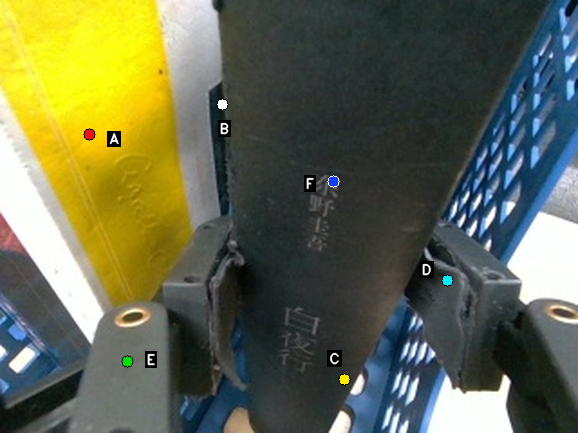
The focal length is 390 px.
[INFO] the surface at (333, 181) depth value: 58 millimetres
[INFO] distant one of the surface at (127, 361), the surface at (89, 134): The surface at (89, 134)
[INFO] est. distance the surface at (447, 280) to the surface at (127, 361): 59 millimetres
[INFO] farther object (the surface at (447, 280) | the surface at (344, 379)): The surface at (344, 379)
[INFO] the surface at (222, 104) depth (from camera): 119 millimetres
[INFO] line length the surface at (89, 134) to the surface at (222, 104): 50 millimetres
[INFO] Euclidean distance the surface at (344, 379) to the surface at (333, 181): 64 millimetres
